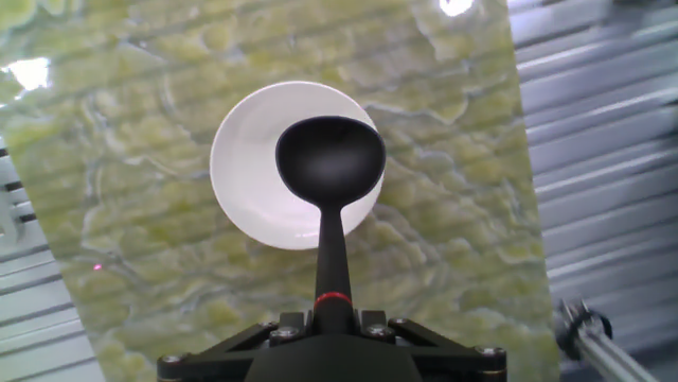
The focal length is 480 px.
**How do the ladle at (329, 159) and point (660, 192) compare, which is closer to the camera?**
the ladle at (329, 159)

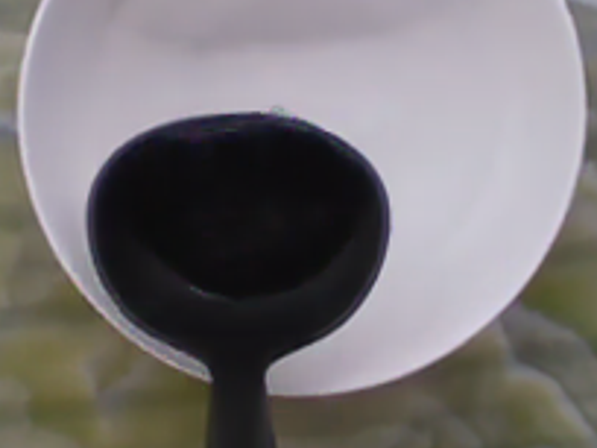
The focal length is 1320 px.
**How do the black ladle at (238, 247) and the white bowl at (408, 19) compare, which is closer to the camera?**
the black ladle

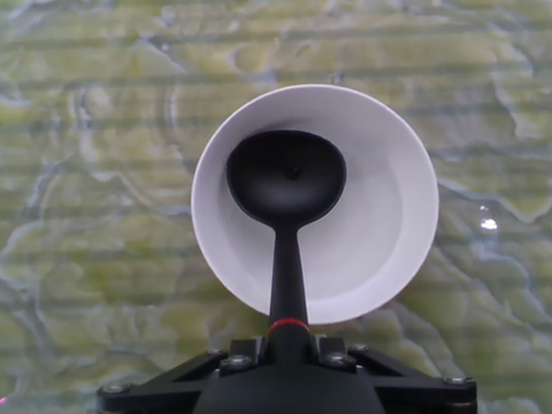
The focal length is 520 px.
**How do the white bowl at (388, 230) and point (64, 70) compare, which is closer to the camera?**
the white bowl at (388, 230)

